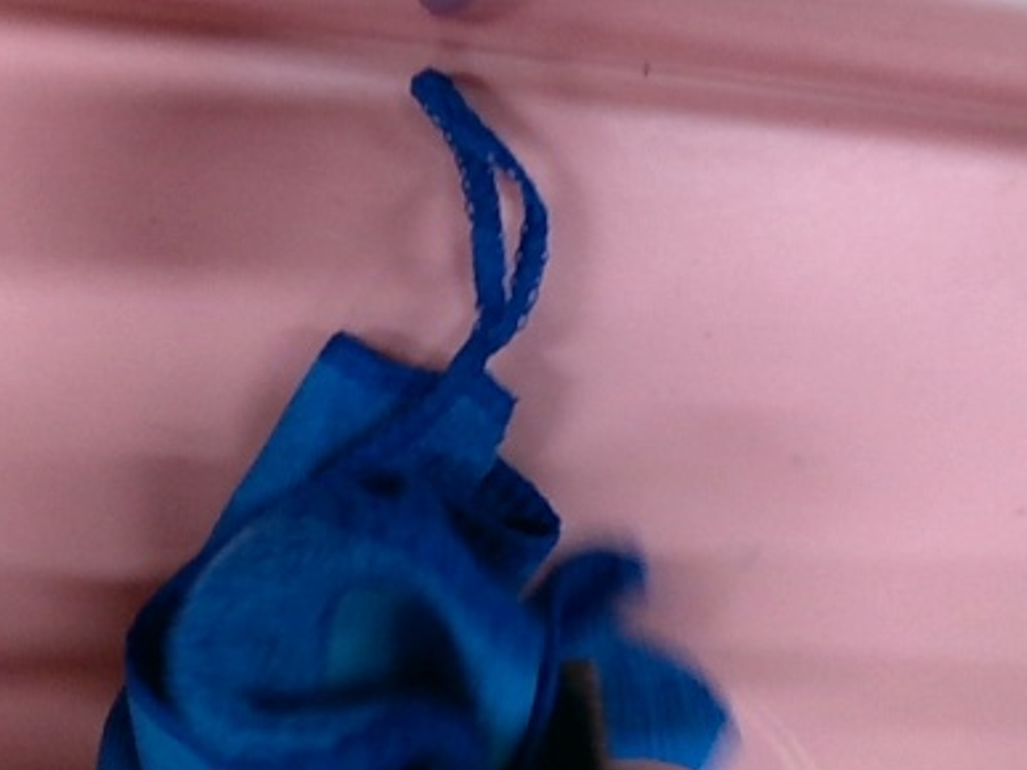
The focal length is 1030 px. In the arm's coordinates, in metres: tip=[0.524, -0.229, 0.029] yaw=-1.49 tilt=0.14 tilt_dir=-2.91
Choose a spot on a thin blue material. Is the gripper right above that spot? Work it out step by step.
Thin blue material: pixel (372, 686)
Where the gripper would land: (456, 717)
Offset right in the picture ≈ -0.012 m
Offset up in the picture ≈ 0.010 m
Picture right, in the arm's axes = (cos(yaw), sin(yaw)) = (cos(-1.49), sin(-1.49)) = (0.081, -0.997)
Picture up, in the arm's axes = (-sin(yaw), cos(yaw)) = (0.997, 0.081)
Move = offset right · picture right + offset up · picture up = -0.012 · (0.081, -0.997) + 0.010 · (0.997, 0.081) = (0.009, 0.013) m
New position = tip + move = (0.524, -0.229) + (0.009, 0.013) = (0.533, -0.216) m
Length of the move = √(0.009² + 0.013²) = 0.016 m
Lined up (within 0.02 m)? 0.016 < 0.02, so yes
